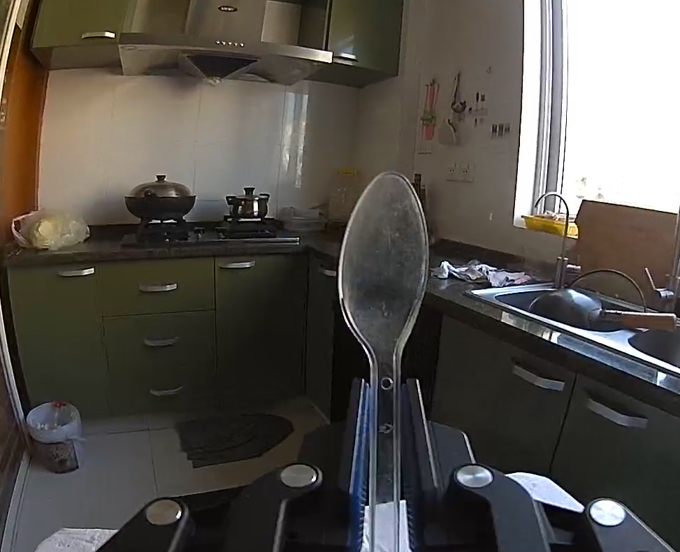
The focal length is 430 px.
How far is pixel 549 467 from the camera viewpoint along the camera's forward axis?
72.3cm

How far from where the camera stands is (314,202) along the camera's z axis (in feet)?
7.920

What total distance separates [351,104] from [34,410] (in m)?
2.256

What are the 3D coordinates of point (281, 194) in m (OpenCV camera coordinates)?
(-0.321, -0.445, 2.320)

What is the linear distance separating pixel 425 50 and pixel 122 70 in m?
1.523

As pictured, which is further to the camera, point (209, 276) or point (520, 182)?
point (209, 276)

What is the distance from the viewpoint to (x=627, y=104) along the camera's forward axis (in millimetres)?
1135

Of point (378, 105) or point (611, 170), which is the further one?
point (378, 105)

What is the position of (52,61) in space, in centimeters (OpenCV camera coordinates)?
(-136.3, -99.5, 148.6)

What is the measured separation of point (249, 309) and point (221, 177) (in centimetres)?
78.6

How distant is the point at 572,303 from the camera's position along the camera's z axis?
36.17 inches

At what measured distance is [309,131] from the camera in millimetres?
2321

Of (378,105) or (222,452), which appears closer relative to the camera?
(222,452)

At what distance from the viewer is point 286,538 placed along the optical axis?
6.3 cm

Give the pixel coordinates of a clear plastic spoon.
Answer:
(384,277)

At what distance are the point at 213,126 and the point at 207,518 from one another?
7.416 feet

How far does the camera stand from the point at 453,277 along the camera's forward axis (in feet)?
4.120

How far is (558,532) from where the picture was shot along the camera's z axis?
0.201ft
